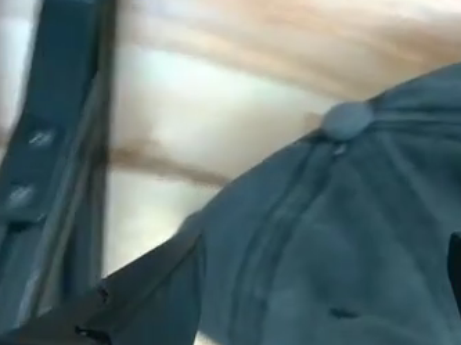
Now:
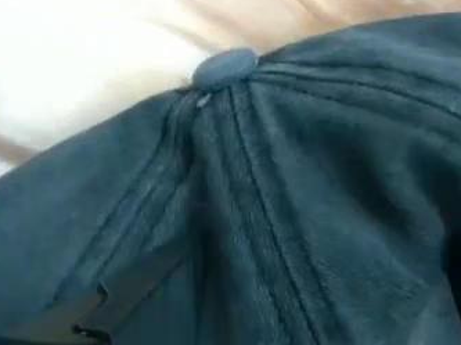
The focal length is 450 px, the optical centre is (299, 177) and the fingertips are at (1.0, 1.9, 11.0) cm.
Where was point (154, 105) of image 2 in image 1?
[289, 154]
